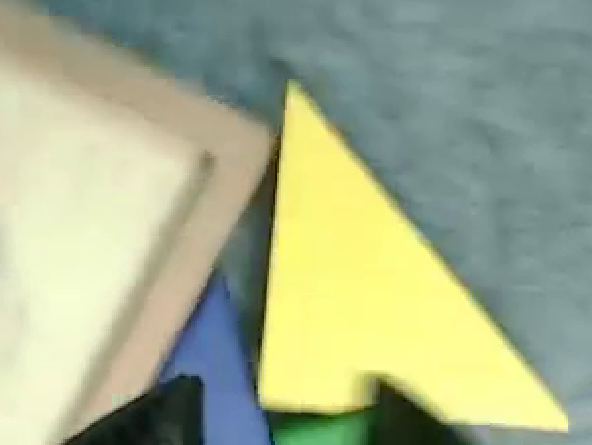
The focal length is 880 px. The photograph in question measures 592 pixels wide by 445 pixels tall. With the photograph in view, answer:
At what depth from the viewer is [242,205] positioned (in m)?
0.189

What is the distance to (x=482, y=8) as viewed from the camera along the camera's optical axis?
0.198 metres

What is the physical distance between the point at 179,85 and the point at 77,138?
2.6 centimetres

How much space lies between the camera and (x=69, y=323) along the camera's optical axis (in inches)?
7.69

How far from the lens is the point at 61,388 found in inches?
7.74

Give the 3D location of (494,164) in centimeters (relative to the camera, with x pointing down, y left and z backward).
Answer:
(-1.3, -4.5, -20.2)

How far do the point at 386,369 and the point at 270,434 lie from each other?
0.102ft

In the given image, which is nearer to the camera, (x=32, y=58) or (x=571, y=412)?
(x=32, y=58)

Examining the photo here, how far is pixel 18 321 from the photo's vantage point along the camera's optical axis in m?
0.194

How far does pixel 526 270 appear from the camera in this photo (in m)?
0.205

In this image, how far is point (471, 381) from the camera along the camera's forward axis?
189mm

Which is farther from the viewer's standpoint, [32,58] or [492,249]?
[492,249]

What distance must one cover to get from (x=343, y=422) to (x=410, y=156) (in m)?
0.061

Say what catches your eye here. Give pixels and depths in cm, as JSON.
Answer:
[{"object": "tray", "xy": [24, 258], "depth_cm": 19.3}, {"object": "yellow triangle", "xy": [366, 284], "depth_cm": 18.5}]

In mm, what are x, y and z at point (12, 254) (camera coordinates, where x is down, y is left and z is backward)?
(7, 62, -192)

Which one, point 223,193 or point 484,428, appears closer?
point 223,193

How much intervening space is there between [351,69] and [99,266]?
7.1cm

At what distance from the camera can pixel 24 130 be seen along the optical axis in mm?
190
